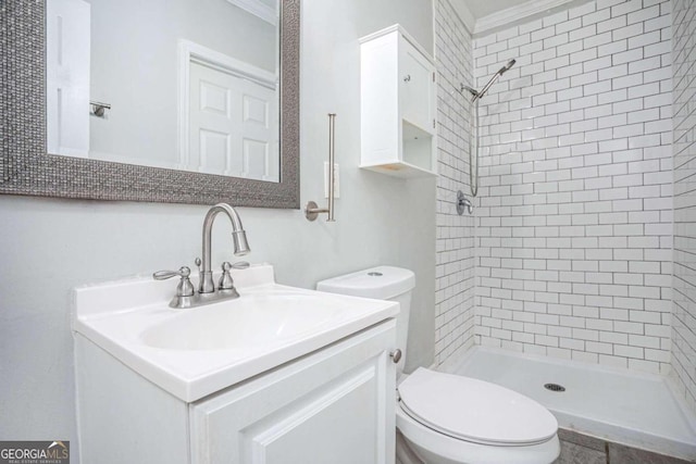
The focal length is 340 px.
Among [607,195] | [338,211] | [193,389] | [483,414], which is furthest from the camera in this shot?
[607,195]

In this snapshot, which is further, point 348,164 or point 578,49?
point 578,49

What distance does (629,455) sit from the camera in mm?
1503

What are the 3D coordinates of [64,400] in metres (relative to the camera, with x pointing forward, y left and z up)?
(0.68, 0.56, -0.33)

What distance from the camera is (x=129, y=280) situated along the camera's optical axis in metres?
0.74

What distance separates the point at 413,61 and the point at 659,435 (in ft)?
6.47

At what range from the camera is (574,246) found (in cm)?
231

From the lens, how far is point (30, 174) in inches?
24.0

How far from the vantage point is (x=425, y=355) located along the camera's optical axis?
1.86 m

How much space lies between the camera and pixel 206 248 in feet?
2.62

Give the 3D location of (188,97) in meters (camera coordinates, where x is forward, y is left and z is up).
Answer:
(0.87, 0.41, 0.34)

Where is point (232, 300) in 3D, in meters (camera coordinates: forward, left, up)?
(0.84, 0.29, -0.17)

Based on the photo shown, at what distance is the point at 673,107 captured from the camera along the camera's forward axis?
201cm

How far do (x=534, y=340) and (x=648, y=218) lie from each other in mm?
1054

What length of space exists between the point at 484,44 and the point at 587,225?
1546 mm

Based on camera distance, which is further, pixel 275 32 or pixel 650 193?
pixel 650 193

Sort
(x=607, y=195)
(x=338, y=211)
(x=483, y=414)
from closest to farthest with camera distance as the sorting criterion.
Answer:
(x=483, y=414), (x=338, y=211), (x=607, y=195)

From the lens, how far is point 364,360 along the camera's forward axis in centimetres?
70

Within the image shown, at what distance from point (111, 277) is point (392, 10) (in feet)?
5.31

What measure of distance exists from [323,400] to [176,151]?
67 centimetres

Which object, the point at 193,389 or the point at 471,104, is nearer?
the point at 193,389

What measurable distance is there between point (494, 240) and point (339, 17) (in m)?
1.94

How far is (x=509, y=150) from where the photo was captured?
2543 mm
